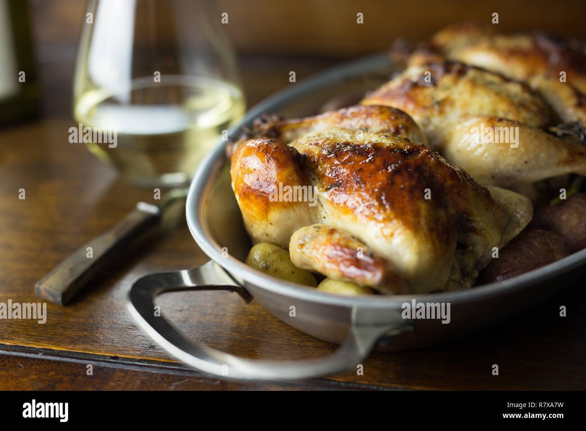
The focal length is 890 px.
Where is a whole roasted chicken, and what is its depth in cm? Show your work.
Position in the image: (371, 202)
Opposite edges: (232, 162), (507, 241)
Size in pixels = √((507 - 232)² + (241 - 162)²) = 286 px
Real size ≈ 13.9 cm
Depth = focal length × real size / size in pixels = 890 × 13.9 / 286 = 43.3 cm
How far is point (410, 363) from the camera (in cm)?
44.3
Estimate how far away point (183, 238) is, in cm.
56.9
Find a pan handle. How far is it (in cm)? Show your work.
Position in the image: (228, 361)
Opposite edges: (127, 302), (357, 364)
Size in pixels = √((357 - 127)² + (364 - 302)²) = 238 px
Real size ≈ 10.5 cm
Depth = focal length × real size / size in pixels = 890 × 10.5 / 238 = 39.3 cm
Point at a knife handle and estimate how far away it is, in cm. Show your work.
Position in the image: (99, 255)
Opposite edges: (39, 297), (157, 207)
Size in pixels = √((157 - 39)² + (297 - 207)²) = 148 px
Real size ≈ 8.7 cm
Depth = focal length × real size / size in pixels = 890 × 8.7 / 148 = 52.3 cm
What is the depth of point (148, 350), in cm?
46.0
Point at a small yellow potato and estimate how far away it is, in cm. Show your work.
Position in the image: (277, 263)
Opposite edges: (250, 249), (317, 284)
Size in pixels = √((317 - 250)² + (284 - 249)²) = 76 px
Real size ≈ 3.8 cm
Depth = focal length × real size / size in pixels = 890 × 3.8 / 76 = 44.5 cm
